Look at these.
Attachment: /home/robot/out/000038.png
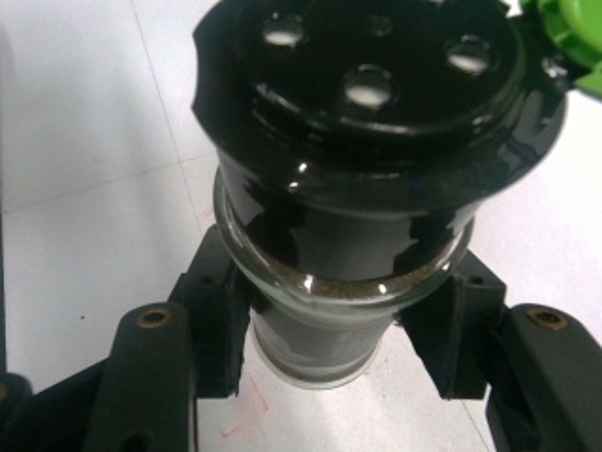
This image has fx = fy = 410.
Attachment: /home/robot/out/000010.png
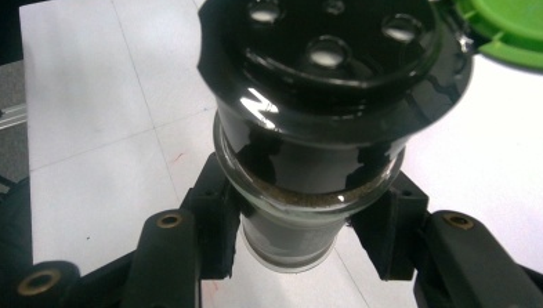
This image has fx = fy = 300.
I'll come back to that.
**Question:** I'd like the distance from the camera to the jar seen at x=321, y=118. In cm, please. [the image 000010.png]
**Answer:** Looks like 3.9 centimetres.

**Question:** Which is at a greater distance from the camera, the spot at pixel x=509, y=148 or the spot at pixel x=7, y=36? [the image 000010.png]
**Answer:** Farther: the spot at pixel x=7, y=36

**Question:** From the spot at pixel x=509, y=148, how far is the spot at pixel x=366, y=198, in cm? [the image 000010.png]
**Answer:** 27.4 centimetres or so.

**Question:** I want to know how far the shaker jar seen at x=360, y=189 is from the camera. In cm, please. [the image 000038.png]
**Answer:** The shaker jar seen at x=360, y=189 sits about 4.1 centimetres away.

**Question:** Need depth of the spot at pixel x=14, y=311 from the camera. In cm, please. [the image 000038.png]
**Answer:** It's 20.6 centimetres away.

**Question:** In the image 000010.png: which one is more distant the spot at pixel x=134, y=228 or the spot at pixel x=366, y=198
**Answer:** The spot at pixel x=134, y=228 is further.

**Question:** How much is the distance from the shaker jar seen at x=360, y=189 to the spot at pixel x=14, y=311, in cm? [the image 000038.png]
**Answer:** 23.1 centimetres or so.

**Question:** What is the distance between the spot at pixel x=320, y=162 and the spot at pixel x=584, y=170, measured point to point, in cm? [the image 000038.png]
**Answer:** Around 27.7 centimetres.

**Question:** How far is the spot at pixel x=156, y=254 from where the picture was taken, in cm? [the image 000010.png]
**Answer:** About 5.1 centimetres from the camera.

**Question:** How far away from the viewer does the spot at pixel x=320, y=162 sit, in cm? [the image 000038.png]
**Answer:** The spot at pixel x=320, y=162 sits about 4.1 centimetres away.

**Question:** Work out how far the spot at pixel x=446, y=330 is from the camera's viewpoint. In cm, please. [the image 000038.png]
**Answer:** 7.7 centimetres.

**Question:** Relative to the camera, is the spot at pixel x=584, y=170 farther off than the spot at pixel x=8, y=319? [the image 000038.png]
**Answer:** Yes

